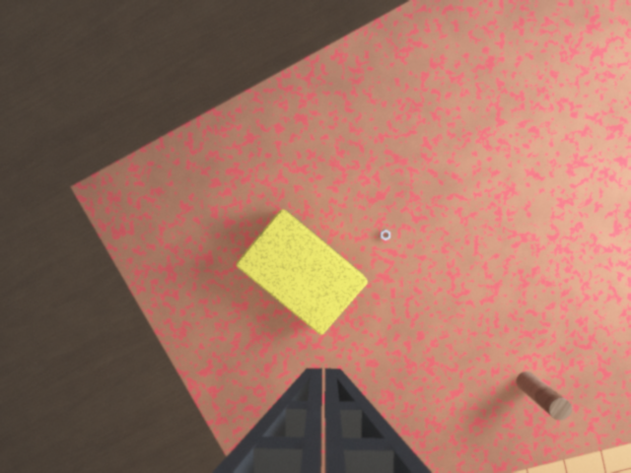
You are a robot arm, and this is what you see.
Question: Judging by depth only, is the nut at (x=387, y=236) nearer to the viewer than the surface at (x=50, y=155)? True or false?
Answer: True

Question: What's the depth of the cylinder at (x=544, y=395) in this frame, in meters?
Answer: 0.323 meters

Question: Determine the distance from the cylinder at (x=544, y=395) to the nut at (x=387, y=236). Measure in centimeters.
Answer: 21.0 centimeters

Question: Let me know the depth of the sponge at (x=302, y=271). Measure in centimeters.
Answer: 32.4 centimeters

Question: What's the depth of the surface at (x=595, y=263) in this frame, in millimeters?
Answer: 355 millimeters

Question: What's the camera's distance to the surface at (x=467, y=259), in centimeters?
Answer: 35.5 centimeters

